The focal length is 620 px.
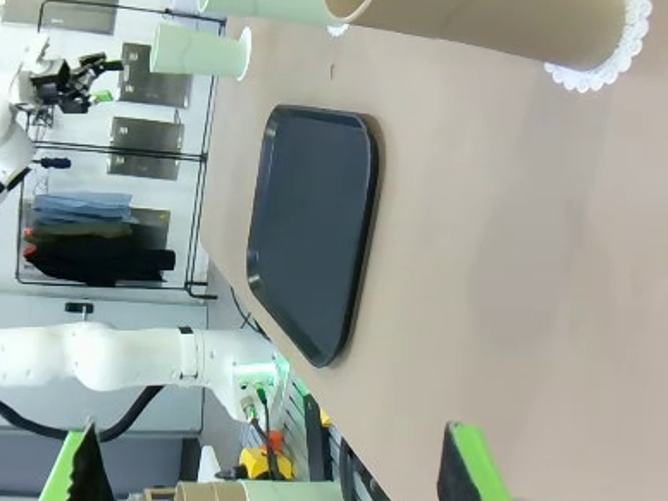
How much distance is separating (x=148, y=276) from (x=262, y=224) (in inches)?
152.50

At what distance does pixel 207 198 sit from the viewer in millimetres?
1223

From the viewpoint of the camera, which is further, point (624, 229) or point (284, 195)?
point (284, 195)

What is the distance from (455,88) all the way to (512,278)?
0.161 metres

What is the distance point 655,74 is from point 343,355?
0.414m

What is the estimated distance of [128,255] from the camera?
443.0 cm

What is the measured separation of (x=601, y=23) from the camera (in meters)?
0.310

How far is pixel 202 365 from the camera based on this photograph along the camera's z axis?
3.687 feet

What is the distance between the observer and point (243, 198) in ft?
3.235

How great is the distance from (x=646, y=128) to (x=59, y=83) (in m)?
1.045

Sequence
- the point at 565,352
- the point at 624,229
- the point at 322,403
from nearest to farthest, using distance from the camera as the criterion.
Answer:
1. the point at 624,229
2. the point at 565,352
3. the point at 322,403

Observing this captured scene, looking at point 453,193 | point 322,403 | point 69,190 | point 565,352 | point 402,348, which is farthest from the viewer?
point 69,190

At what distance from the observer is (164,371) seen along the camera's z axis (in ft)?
3.582

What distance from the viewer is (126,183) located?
14.384 ft

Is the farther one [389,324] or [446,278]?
[389,324]

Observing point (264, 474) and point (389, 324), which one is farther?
point (264, 474)

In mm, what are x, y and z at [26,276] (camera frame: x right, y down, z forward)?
(-2294, 185, 4304)

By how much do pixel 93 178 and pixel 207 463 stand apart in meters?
3.343

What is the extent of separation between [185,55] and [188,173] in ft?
12.099

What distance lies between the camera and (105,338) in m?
1.047

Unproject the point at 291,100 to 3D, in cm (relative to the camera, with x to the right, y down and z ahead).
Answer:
(-5.3, -19.8, 81.4)

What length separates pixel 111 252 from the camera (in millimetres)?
4366

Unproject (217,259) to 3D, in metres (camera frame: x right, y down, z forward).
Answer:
(-0.208, 0.015, 1.112)
